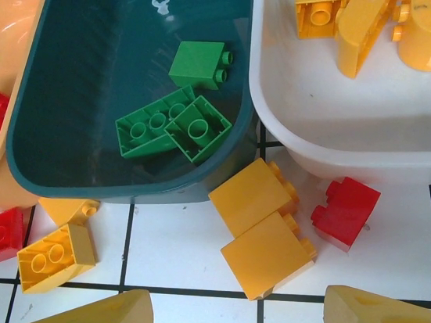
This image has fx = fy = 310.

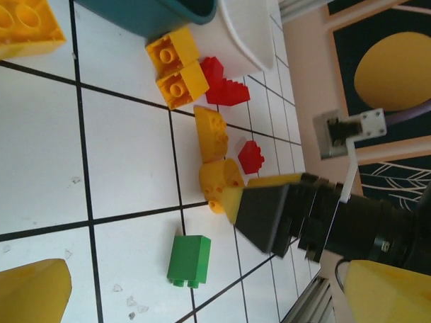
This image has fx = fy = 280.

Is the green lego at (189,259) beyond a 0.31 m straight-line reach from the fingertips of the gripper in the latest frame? Nope
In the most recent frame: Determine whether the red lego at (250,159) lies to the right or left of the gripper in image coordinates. Right
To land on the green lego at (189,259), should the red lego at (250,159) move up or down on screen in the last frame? Down
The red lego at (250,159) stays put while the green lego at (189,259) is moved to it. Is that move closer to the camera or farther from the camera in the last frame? Farther
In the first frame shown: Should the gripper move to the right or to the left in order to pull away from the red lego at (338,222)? Left
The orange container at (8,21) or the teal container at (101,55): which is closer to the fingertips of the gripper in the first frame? The teal container
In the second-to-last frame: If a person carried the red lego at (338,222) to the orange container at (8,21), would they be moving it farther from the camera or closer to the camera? Farther
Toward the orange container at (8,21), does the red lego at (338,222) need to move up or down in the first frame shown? Up
